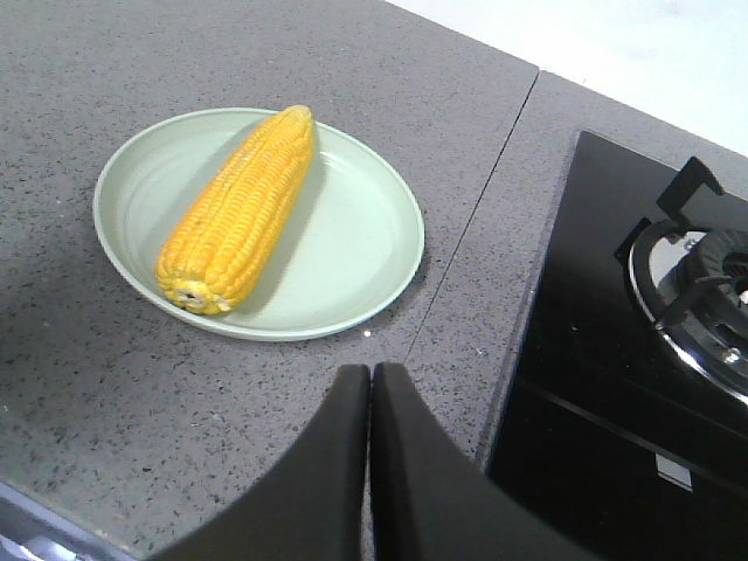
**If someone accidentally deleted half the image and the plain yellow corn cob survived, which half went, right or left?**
right

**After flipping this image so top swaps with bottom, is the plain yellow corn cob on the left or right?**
left

